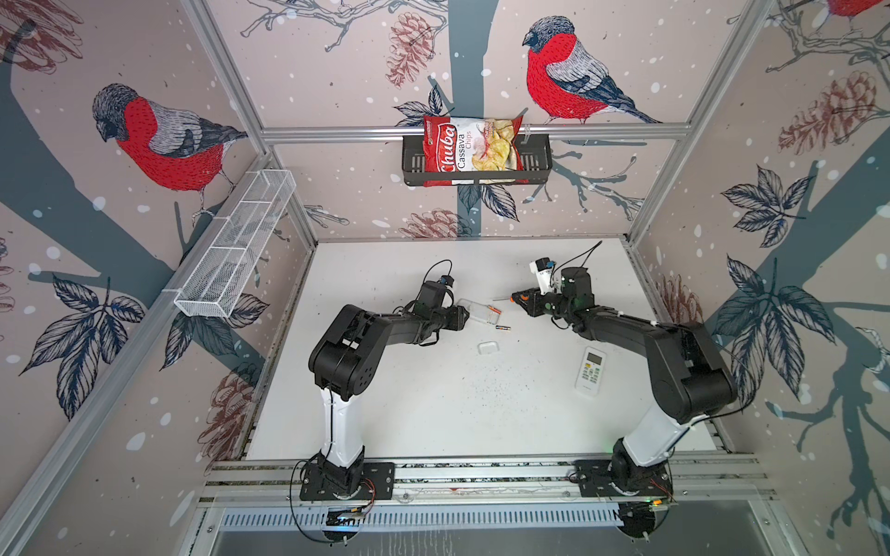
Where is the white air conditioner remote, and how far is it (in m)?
(590, 373), 0.894 m
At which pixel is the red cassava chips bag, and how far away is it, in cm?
(450, 145), 88.4 cm
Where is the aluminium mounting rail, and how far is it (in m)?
(702, 478), 0.758 m
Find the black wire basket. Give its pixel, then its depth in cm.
(537, 154), 96.1 cm
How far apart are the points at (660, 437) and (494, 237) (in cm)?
84.8
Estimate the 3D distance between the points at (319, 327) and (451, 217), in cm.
57.3
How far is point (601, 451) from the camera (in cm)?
79.2
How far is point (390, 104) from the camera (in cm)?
91.8
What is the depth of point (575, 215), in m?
1.213
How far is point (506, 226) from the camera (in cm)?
124.7
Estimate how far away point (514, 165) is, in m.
0.887
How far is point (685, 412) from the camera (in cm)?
47.1
